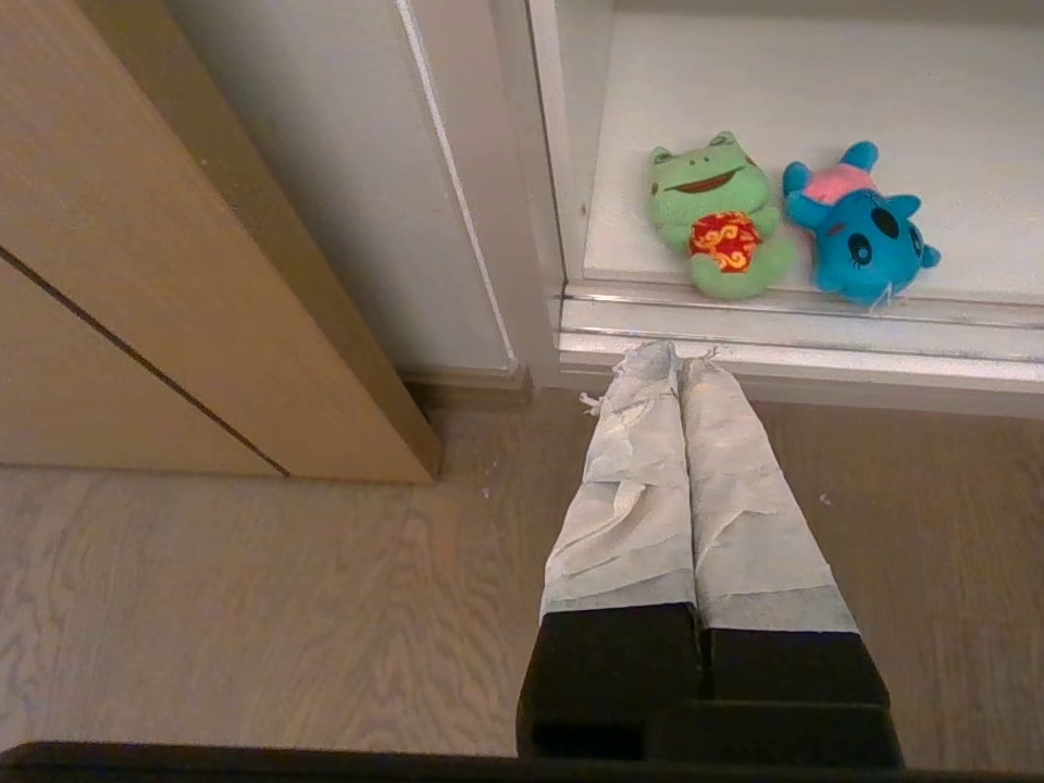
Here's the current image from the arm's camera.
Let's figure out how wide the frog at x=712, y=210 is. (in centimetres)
12.0 cm
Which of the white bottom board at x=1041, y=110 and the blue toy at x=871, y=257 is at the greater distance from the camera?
the white bottom board
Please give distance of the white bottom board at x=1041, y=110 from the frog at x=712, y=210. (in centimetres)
48.1 cm
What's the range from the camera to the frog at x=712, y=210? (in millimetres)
721 mm
